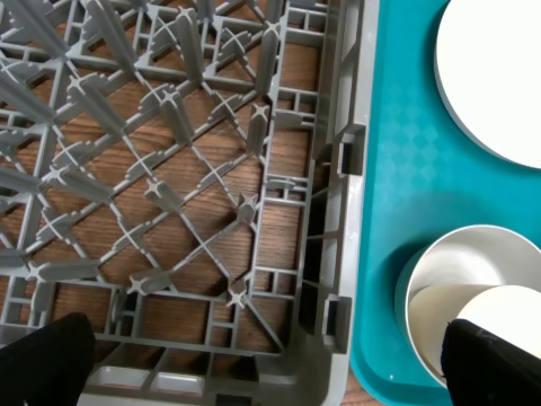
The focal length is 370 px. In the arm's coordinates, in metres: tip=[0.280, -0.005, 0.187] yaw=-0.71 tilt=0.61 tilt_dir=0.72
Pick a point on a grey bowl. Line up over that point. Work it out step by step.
Grey bowl: at (449, 254)
Spot straight below the gripper: (243, 285)
Gap right in the image ≈ 0.163 m
Gap up in the image ≈ 0.025 m
Image right, in the arm's axes = (cos(yaw), sin(yaw)) = (cos(-0.71), sin(-0.71)) = (0.758, -0.652)
Image up, in the arm's axes = (-sin(yaw), cos(yaw)) = (0.652, 0.758)
Move = gap right * image right + gap up * image up = 0.163 * (0.758, -0.652) + 0.025 * (0.652, 0.758) = (0.140, -0.087) m
Target = tip + move = (0.280, -0.005) + (0.140, -0.087) = (0.420, -0.092) m
Length of the move = sqrt(0.140^2 + (-0.087)^2) = 0.165 m
Lined up to begin with (within 0.02 m)? 0.165 >= 0.02, so no
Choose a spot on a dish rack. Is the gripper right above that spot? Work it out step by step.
Dish rack: at (134, 169)
Spot straight below the gripper: (243, 285)
Gap right in the image ≈ -0.083 m
Gap up in the image ≈ 0.083 m
Image right, in the arm's axes = (cos(yaw), sin(yaw)) = (cos(-0.71), sin(-0.71)) = (0.758, -0.652)
Image up, in the arm's axes = (-sin(yaw), cos(yaw)) = (0.652, 0.758)
Move = gap right * image right + gap up * image up = -0.083 * (0.758, -0.652) + 0.083 * (0.652, 0.758) = (-0.009, 0.117) m
Target = tip + move = (0.280, -0.005) + (-0.009, 0.117) = (0.271, 0.112) m
Length of the move = sqrt((-0.009)^2 + 0.117^2) = 0.117 m
Lined up (within 0.02 m)? 0.117 >= 0.02, so no
